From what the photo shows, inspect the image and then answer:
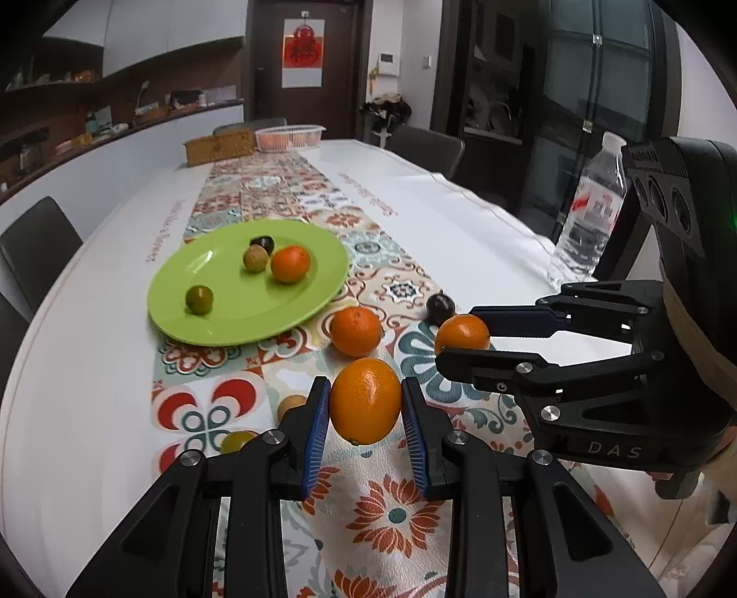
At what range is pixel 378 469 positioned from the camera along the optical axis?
155 millimetres

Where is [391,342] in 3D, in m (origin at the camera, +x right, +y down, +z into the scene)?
(0.022, 0.025, 0.235)

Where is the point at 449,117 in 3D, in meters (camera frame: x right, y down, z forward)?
(0.593, -1.377, 1.587)

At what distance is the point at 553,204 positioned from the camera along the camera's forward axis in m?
1.171

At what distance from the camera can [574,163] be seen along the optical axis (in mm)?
1033

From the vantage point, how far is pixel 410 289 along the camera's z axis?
0.290 meters

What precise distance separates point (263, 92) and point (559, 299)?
2486 mm

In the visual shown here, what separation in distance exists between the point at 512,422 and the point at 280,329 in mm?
190

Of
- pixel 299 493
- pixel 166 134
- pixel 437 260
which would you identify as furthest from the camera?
pixel 166 134

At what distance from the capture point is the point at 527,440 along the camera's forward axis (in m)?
0.168

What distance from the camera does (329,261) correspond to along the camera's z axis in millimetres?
291

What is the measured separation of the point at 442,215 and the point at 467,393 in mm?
345

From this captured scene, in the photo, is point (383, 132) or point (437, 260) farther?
point (383, 132)

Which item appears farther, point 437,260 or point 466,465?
point 437,260

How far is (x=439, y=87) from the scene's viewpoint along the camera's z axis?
1.426 meters

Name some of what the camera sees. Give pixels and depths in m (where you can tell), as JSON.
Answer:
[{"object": "dark plum", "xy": [440, 307], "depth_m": 0.243}, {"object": "water bottle", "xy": [587, 216]}, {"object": "green fruit", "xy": [237, 440]}, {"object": "wicker box", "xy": [220, 146], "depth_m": 0.773}, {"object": "green plate", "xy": [221, 318], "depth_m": 0.236}, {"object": "plastic basket", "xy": [290, 137], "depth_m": 0.836}]

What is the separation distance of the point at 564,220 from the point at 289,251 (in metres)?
1.388

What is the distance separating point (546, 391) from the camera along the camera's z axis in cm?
8.8
